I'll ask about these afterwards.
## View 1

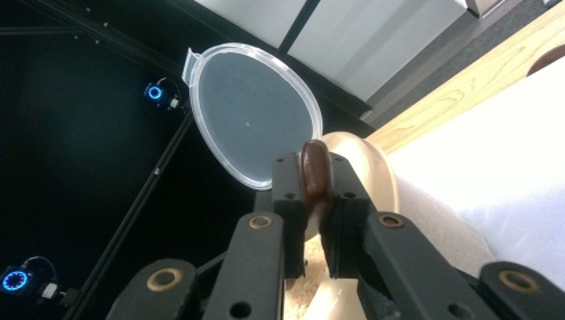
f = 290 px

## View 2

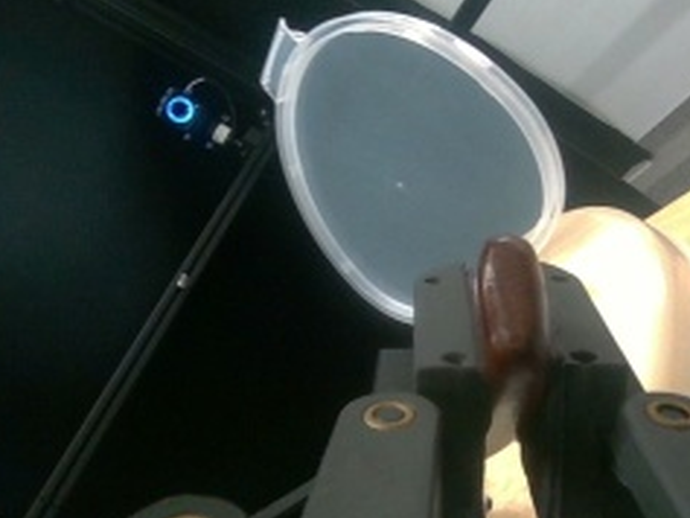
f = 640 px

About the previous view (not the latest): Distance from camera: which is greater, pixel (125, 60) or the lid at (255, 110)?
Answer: Pixel (125, 60).
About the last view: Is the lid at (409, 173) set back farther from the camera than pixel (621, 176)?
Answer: No.
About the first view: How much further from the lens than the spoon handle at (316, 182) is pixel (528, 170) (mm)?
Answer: Around 152 mm.
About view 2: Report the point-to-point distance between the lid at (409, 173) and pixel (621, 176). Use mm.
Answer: Around 1929 mm.
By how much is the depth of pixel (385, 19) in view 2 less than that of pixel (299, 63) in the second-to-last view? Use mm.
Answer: 1747 mm.
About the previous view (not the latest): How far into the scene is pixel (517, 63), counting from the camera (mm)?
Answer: Around 319 mm.
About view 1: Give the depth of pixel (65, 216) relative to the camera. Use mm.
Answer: Around 1041 mm.
